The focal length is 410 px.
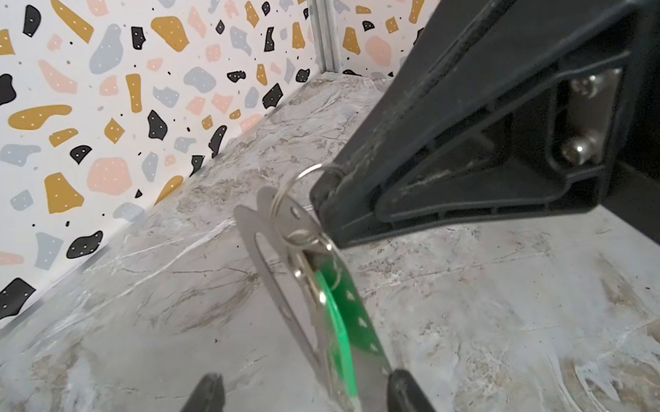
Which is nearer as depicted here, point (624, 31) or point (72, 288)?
point (624, 31)

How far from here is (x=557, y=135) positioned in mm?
114

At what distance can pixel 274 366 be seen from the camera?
37.1 centimetres

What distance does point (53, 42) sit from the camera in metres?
0.437

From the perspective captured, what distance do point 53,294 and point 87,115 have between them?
207mm

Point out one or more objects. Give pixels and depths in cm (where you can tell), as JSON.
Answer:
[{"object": "green key", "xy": [338, 331], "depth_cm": 11.4}, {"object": "wire ring", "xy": [299, 183]}]

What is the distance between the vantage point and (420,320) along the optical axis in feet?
1.267

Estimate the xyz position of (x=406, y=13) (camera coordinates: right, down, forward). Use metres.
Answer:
(0.137, -0.328, 0.734)

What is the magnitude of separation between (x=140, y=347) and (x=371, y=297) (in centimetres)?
22.7

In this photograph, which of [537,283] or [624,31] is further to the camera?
[537,283]

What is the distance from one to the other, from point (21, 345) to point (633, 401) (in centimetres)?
54.3

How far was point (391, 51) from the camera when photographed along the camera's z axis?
79.4 centimetres

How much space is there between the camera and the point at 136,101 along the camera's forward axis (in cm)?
54.0

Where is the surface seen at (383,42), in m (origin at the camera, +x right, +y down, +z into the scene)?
(0.101, -0.299, 0.792)

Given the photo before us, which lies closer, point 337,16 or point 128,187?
point 128,187

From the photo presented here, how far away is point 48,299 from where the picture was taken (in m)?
0.487

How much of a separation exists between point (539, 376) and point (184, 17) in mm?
578

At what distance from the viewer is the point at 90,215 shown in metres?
0.528
